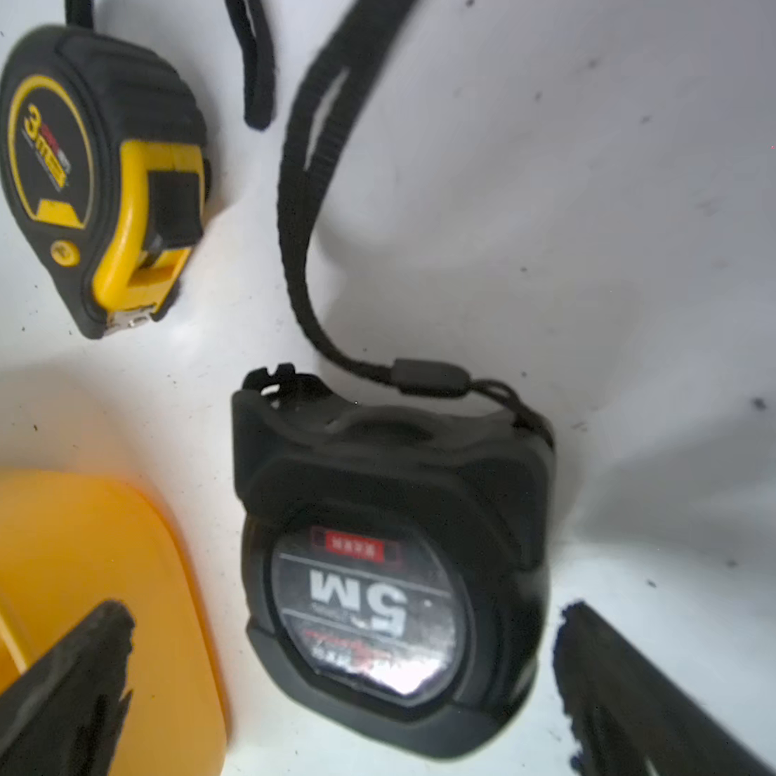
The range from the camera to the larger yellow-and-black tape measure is 4.4 inches.
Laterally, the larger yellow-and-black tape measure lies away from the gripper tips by 2.2 inches to the left.
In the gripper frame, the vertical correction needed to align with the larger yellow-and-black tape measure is 3.3 inches up.
